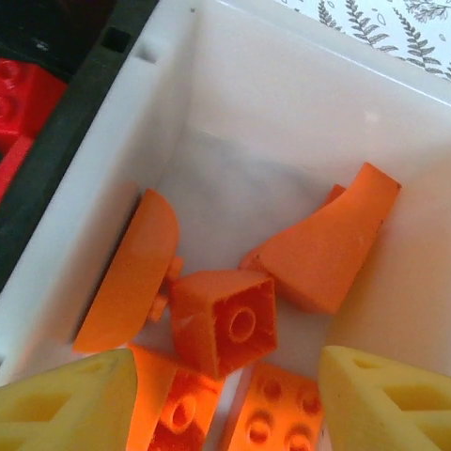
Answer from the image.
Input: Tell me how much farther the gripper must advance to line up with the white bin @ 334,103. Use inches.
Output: Something like 2.5 inches.
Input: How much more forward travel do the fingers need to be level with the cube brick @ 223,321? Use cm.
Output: 2.8 centimeters ahead.
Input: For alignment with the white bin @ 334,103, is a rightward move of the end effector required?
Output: Yes.
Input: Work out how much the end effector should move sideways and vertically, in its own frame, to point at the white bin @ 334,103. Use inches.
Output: It's 1.5 inches to the right and 2.2 inches up.
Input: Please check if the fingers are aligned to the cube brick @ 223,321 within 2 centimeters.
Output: Yes.
